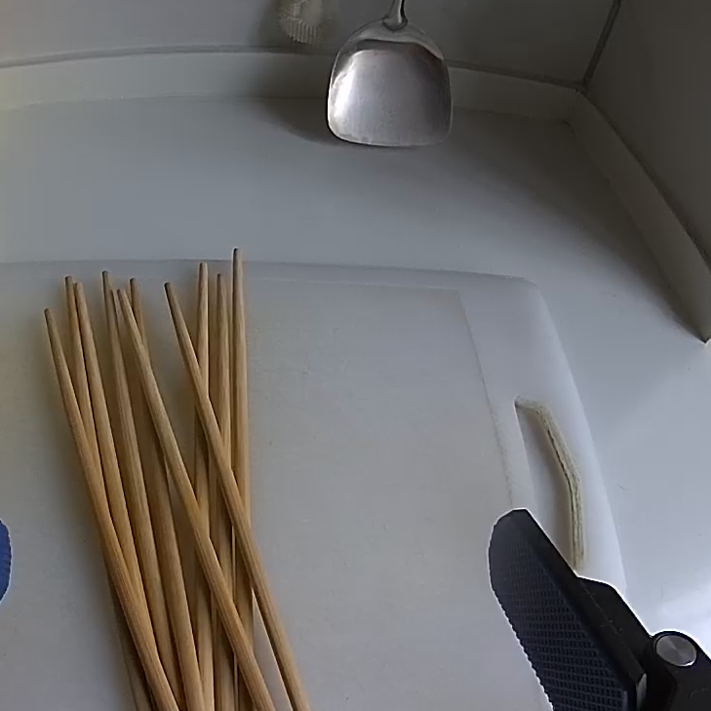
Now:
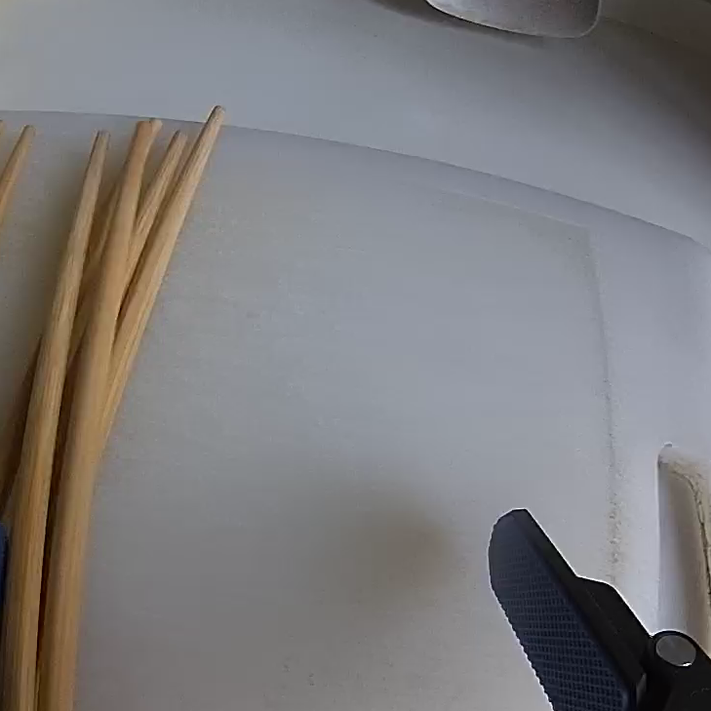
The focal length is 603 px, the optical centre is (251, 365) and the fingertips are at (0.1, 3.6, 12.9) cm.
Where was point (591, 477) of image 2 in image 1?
[482, 423]
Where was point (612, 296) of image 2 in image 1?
[478, 326]
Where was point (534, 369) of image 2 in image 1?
[442, 375]
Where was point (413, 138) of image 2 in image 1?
[346, 247]
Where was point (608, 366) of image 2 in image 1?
[480, 364]
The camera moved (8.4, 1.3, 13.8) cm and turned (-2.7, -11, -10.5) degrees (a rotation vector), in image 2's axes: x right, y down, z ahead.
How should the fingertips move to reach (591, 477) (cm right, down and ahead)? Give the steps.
Match in image 1: (482, 423)
Lens distortion: too large to triangulate
Depth by eye ≈ 12.9 cm
Right of the camera ≈ 8.3 cm
Down from the camera ≈ 2.8 cm
From the fingertips = (right, down, depth) − fingertips = (8.3, 2.8, 12.9) − (0.1, 3.6, 12.9) = (8.2, -0.8, 0.0) cm
Would closing now pinch that exact spot? no
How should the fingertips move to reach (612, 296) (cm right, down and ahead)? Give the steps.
Match in image 1: (478, 326)
Lens distortion: too large to triangulate
Depth by eye ≈ 15.7 cm
Right of the camera ≈ 10.9 cm
Down from the camera ≈ -2.1 cm
From the fingertips = (right, down, depth) − fingertips = (10.9, -2.1, 15.7) − (0.1, 3.6, 12.9) = (10.8, -5.7, 2.8) cm
Would closing now pinch that exact spot? no
